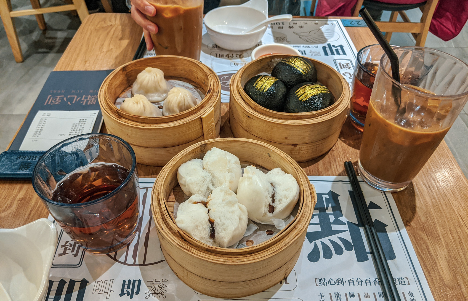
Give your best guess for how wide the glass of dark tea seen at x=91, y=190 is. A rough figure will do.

4 in

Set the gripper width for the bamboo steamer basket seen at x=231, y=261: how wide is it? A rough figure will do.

6 in

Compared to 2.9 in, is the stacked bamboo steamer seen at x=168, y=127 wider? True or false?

true

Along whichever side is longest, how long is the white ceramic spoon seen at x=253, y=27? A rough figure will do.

5 in

